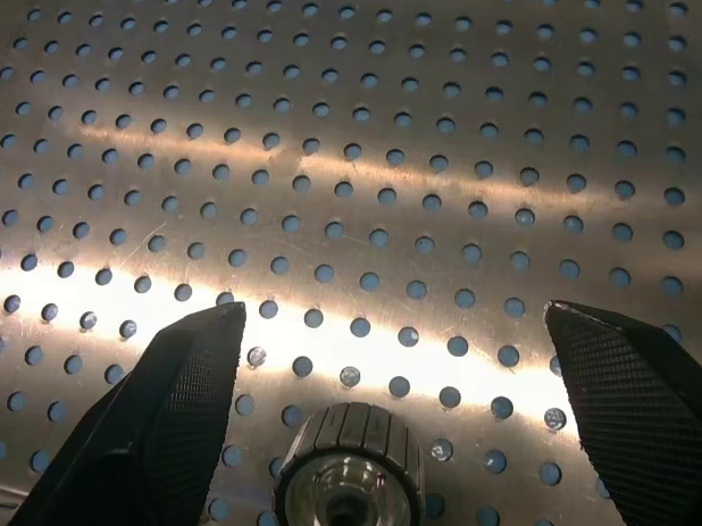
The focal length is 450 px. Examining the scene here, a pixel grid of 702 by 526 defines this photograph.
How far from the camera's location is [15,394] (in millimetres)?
156

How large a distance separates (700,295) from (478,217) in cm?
7.6

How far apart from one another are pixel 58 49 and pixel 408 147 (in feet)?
0.55

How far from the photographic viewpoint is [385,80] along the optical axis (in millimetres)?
182

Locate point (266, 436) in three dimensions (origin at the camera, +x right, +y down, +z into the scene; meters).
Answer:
(-0.028, 0.057, 0.146)

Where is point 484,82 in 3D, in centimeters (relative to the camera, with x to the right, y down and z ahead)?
(5.3, -7.2, 17.8)

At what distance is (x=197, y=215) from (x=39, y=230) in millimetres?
65

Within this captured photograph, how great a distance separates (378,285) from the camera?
158mm

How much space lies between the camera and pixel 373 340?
152 mm

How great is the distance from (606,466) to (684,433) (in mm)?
21

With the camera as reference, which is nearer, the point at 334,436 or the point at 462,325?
the point at 334,436

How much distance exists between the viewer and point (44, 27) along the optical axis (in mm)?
203

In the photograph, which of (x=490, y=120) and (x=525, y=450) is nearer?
(x=525, y=450)

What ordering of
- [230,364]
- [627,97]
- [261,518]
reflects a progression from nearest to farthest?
1. [230,364]
2. [261,518]
3. [627,97]

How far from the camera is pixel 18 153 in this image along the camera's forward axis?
0.18 metres

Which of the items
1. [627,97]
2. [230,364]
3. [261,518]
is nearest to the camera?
[230,364]

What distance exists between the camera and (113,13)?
20.5 cm

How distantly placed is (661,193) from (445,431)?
0.11 metres

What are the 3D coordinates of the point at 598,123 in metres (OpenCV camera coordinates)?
(0.093, -0.053, 0.169)

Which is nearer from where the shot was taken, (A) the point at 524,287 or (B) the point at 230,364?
(B) the point at 230,364

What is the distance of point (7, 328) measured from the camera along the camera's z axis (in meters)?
0.16

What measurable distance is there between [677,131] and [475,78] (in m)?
0.08

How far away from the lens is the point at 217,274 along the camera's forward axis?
163mm
